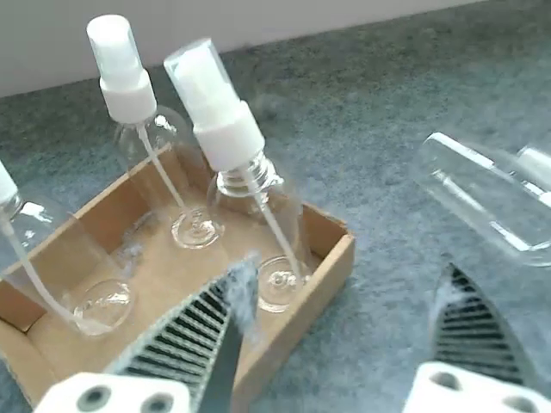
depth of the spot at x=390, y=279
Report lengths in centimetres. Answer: 22.9 centimetres.
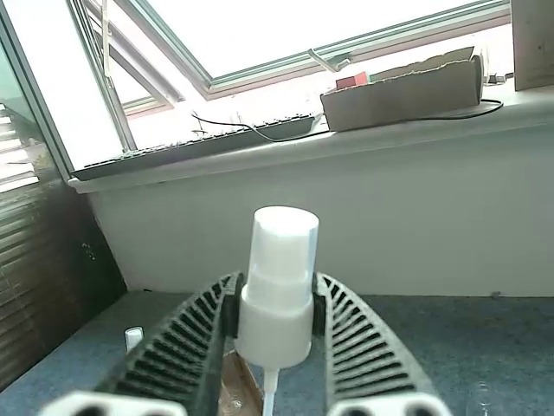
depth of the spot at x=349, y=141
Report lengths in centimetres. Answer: 47.4 centimetres.
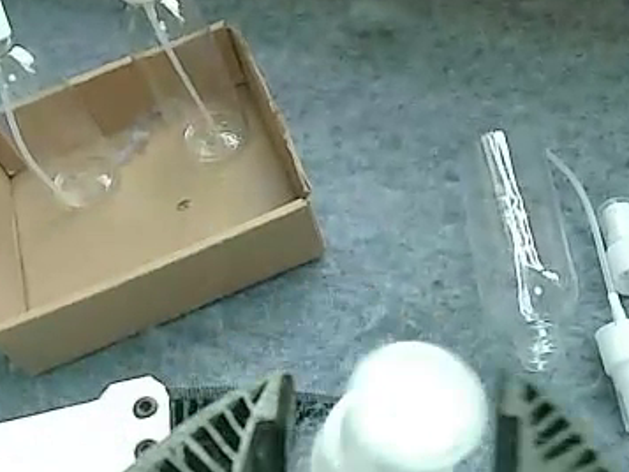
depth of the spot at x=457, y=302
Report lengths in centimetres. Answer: 35.5 centimetres.
